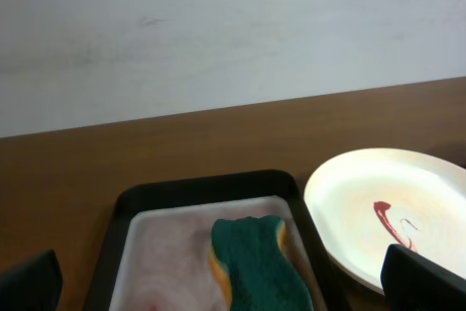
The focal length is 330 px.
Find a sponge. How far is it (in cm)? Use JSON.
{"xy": [259, 281], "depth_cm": 24.8}
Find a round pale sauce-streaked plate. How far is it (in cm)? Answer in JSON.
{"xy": [387, 195], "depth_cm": 34.4}
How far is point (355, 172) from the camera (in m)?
0.369
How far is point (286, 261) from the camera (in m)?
0.263
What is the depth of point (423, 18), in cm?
59.8
